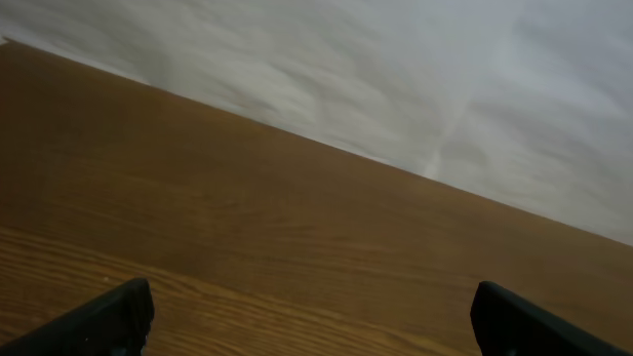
Estimate how far from the lens the spot at (567, 34) is.
a) 55.3 cm
b) 110.5 cm
a
How much is the distance from the spot at (130, 48) to the spot at (61, 129)?
a) 51.2 cm
b) 24.3 cm
c) 11.5 cm
b
How far into the scene is the spot at (591, 60), counting from the camera?
a) 243.0 cm
b) 57.1 cm
c) 117.7 cm
d) 501.5 cm
b
The spot at (221, 162) from the spot at (567, 34), distance?
a) 124.2 cm
b) 28.6 cm
c) 59.6 cm
c
Is the camera closer to the spot at (61, 129) than to the spot at (477, 214)?
a) No
b) Yes
b
